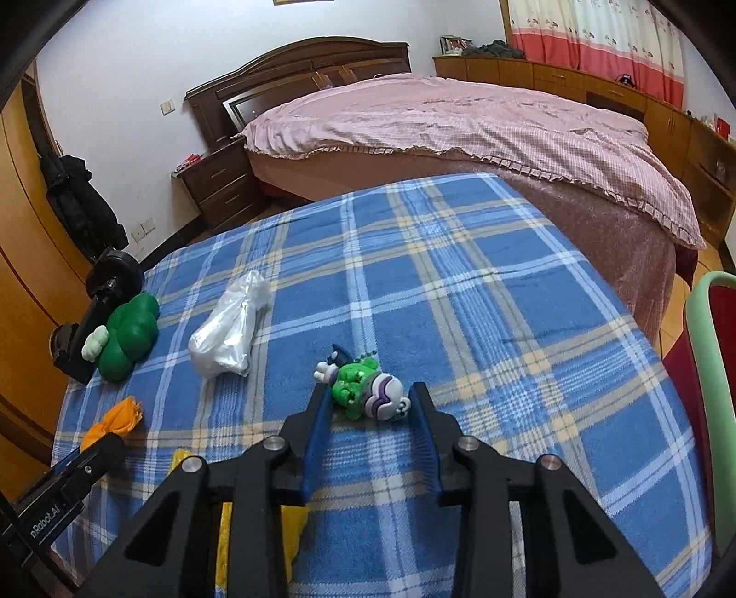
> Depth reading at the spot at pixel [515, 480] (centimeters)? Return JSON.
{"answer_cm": 6.2}
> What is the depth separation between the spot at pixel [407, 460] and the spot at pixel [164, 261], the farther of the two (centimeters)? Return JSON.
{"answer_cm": 17.1}
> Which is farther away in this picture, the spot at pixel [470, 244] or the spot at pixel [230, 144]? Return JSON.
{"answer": "spot at pixel [230, 144]"}
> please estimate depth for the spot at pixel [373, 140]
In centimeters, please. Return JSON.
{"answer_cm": 73.0}
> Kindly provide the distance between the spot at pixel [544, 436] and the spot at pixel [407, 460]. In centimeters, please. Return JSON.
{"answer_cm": 6.3}
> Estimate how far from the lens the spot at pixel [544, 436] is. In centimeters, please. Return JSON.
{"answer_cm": 10.1}
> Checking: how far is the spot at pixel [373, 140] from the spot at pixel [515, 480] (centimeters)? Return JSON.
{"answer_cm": 88.8}
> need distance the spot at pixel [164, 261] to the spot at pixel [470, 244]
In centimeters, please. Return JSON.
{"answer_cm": 34.4}
